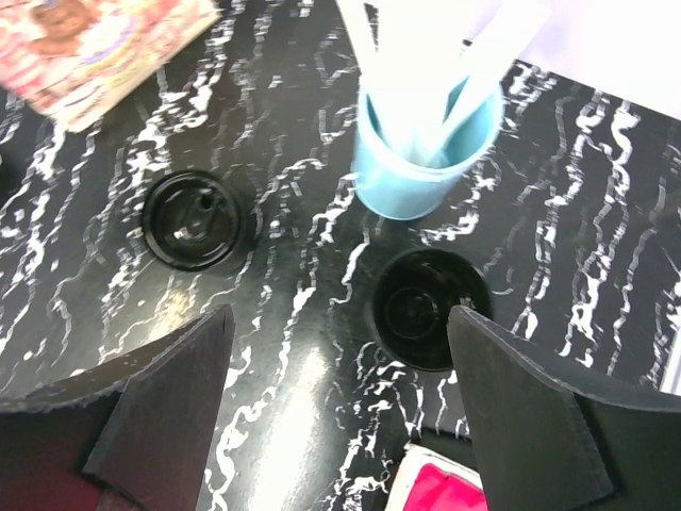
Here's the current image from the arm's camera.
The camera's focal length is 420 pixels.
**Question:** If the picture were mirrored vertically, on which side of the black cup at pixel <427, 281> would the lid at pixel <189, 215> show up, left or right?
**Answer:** left

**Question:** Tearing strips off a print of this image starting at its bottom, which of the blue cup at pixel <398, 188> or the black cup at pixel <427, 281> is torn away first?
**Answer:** the black cup

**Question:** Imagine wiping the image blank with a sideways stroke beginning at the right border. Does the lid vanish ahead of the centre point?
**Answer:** no

